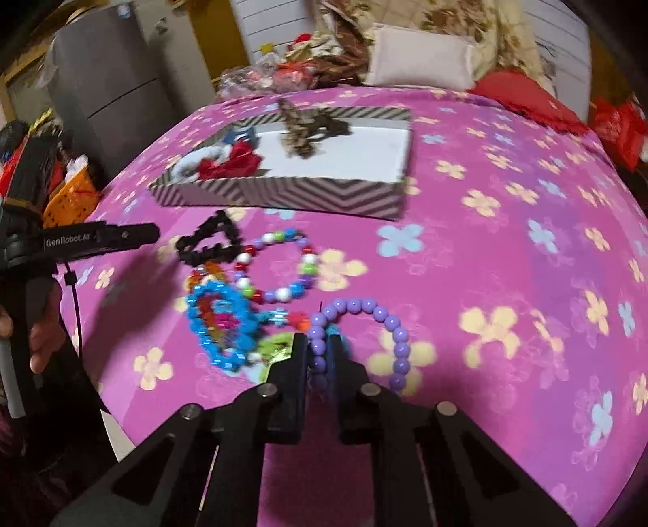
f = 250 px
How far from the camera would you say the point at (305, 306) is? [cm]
approx. 16.2 centimetres
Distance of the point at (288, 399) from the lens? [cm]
approx. 7.4 centimetres
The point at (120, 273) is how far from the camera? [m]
approx. 0.239 metres
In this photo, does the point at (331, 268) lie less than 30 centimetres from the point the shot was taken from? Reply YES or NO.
YES
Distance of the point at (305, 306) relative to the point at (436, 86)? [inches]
approx. 36.0 inches
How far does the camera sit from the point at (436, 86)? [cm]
approx. 58.9 centimetres
